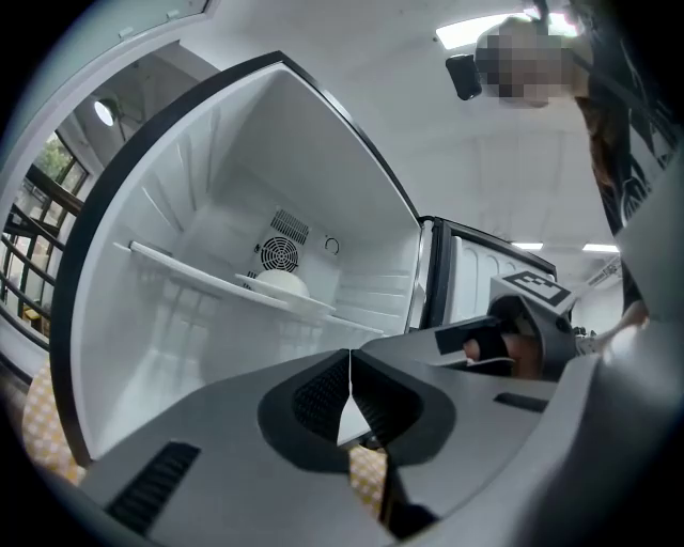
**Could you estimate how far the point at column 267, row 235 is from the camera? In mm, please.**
303 millimeters.

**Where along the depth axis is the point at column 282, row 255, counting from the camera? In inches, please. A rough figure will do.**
13 inches.

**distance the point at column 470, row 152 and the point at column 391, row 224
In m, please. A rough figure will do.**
3.03 meters.

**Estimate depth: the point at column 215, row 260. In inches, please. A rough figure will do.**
9 inches.

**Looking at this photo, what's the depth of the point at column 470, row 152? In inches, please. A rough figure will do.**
72 inches.

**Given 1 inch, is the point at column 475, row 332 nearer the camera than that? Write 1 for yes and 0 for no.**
0

